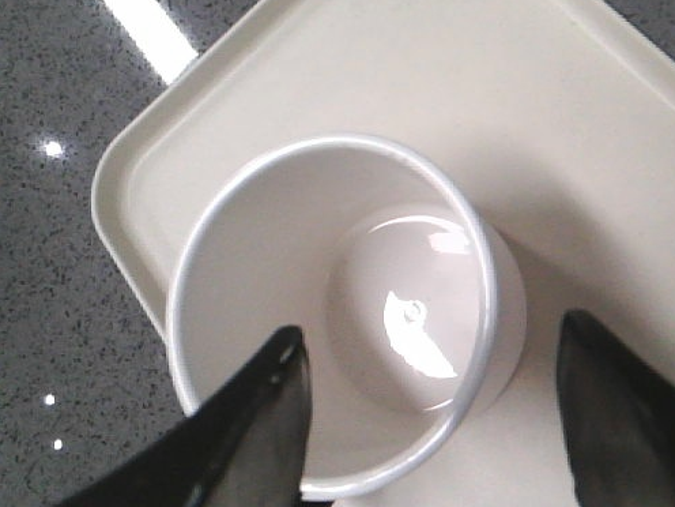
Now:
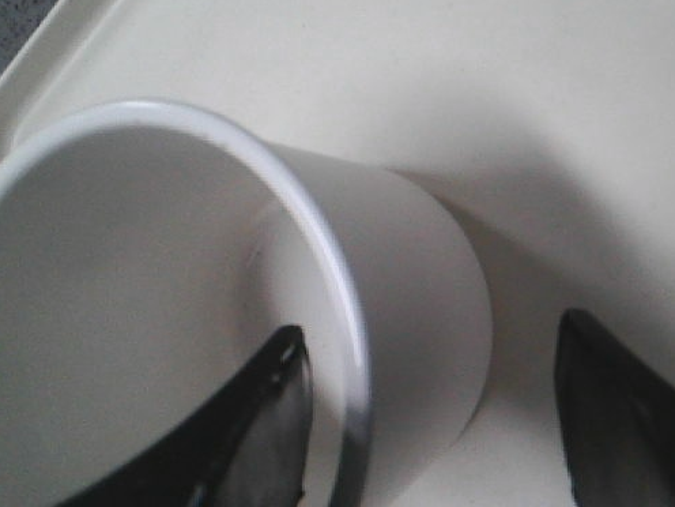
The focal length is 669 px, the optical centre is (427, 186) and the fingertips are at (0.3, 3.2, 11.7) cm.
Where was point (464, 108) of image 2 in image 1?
[507, 161]
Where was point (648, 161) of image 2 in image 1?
[637, 204]
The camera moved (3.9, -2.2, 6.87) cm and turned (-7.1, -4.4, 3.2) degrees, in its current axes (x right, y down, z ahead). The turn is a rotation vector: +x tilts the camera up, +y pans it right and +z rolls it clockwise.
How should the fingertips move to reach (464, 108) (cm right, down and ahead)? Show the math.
In image 1: (507, 161)
Lens distortion: small
Corrected for the turn = (507, 161) rotated by (7.1, 4.4, -3.2) degrees = (557, 70)
Parallax in x = 557 − 464 = 93 px
Pixels from centre = 557 − 427 = 130 px
Depth = (focal length × move right − pixels from centre × move ahead) / parallax = (669 × 3.9 − 130 × 6.87) / 93 = (2609.1 − 893.1) / 93 = 1716 / 93 = 18.5 cm
Right of the camera = (x − centre x) × depth / focal length = (464 − 427) × 18.5 / 669 = 1.0 cm
Down from the camera = (y − centre y) × depth / focal length = (108 − 186) × 18.5 / 669 = -2.2 cm
From the fingertips = (right, down, depth) − fingertips = (1.0, -2.2, 18.5) − (0.3, 3.2, 11.7) = (0.7, -5.4, 6.8) cm
Between the fingers? no
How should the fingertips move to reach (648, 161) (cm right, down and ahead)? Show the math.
In image 1: (637, 204)
Lens distortion: small
Corrected for the turn = (637, 204) rotated by (7.1, 4.4, -3.2) degrees = (695, 107)
Parallax in y = 107 − 161 = -54 px
Pixels from centre = 107 − 186 = -79 px
Depth = (focal length × move down − pixels from centre × move ahead) / parallax = (669 × (-2.2) − (-79) × 6.87) / (-54) = (-1471.8 − (-542.73)) / (-54) = -929.07 / (-54) = 17.2 cm
Right of the camera = (x − centre x) × depth / focal length = (648 − 427) × 17.2 / 669 = 5.7 cm
Down from the camera = (y − centre y) × depth / focal length = (161 − 186) × 17.2 / 669 = -0.6 cm
From the fingertips = (right, down, depth) − fingertips = (5.7, -0.6, 17.2) − (0.3, 3.2, 11.7) = (5.4, -3.8, 5.5) cm
Between the fingers? no
